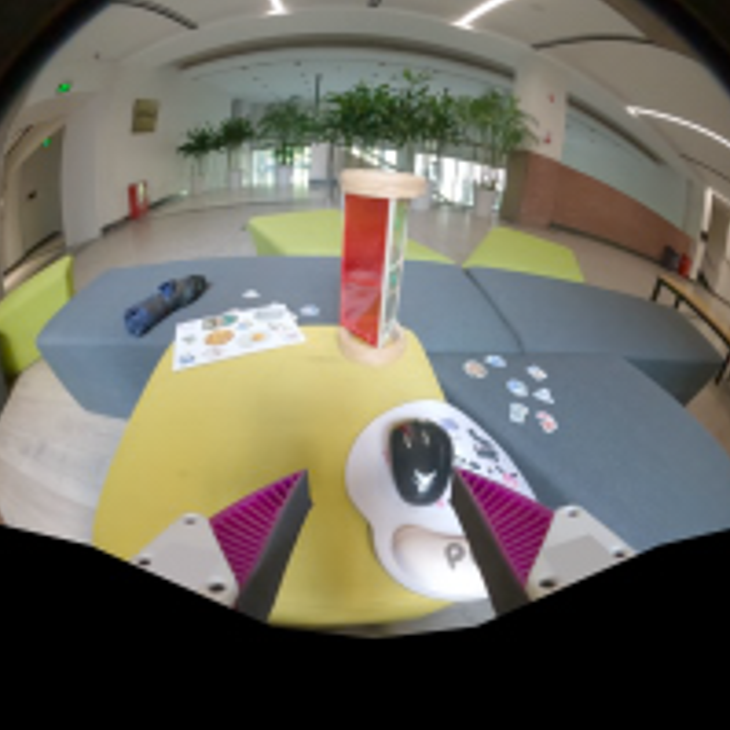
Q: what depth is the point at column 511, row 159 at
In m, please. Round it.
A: 3.7
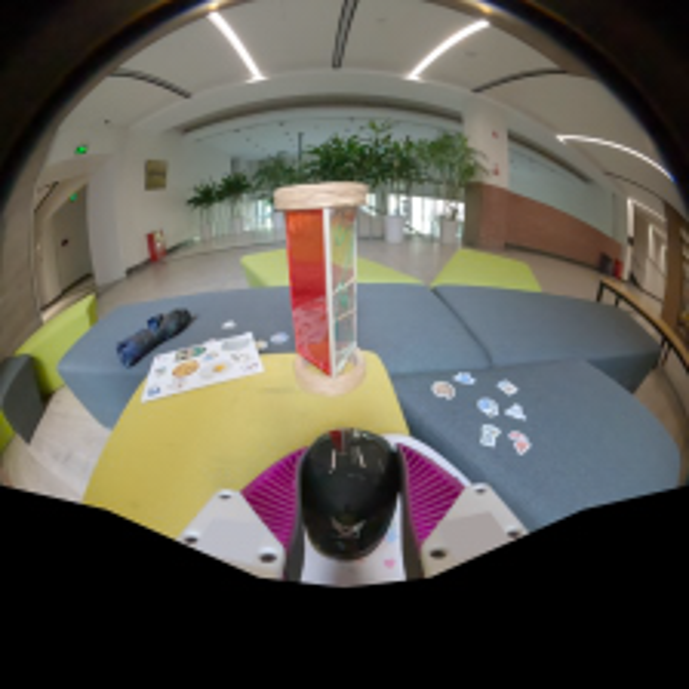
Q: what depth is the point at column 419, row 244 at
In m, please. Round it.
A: 3.9
